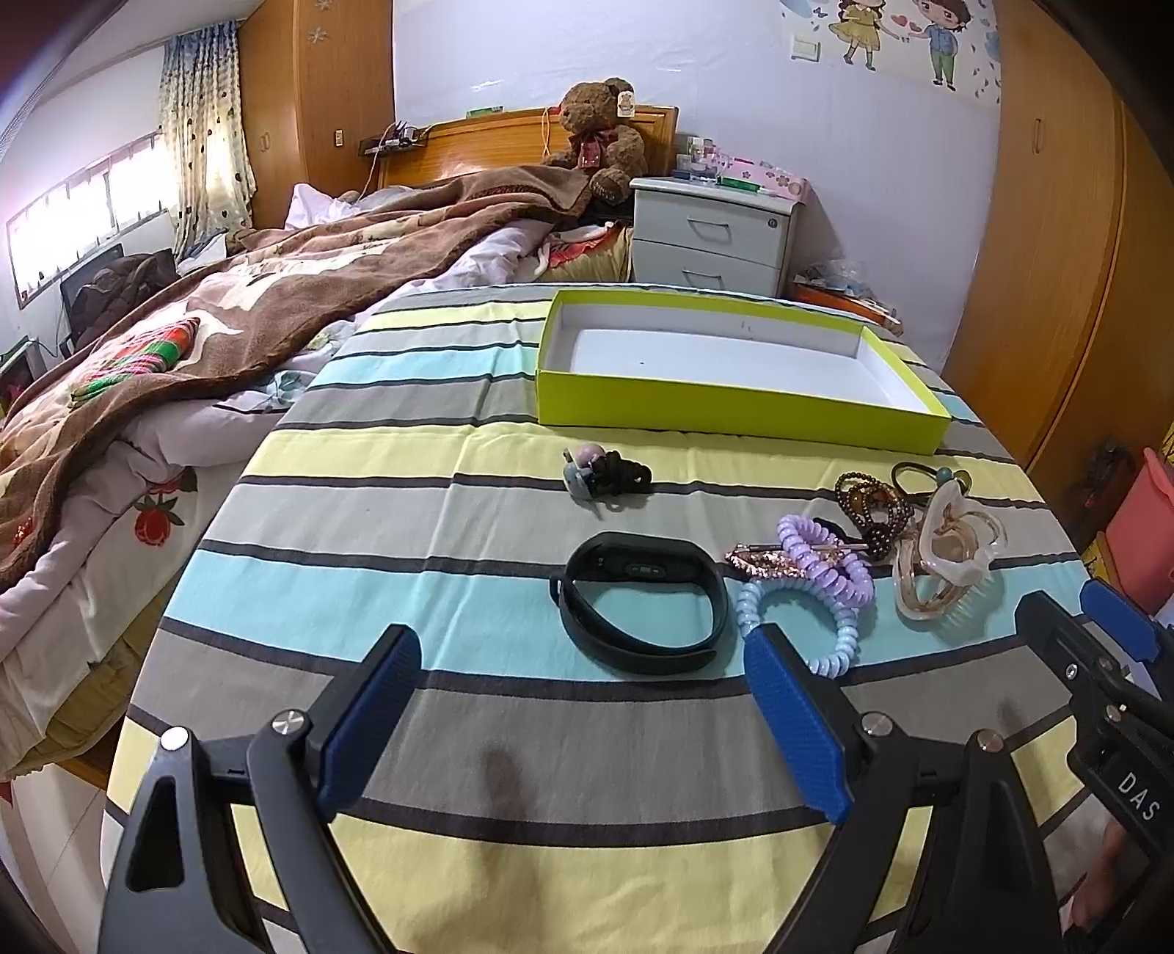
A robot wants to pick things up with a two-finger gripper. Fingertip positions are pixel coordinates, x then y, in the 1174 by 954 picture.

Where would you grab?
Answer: [[612, 704], [667, 524]]

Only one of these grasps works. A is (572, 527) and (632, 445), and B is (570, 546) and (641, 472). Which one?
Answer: A

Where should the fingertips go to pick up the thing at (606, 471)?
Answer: [[554, 511], [632, 451]]

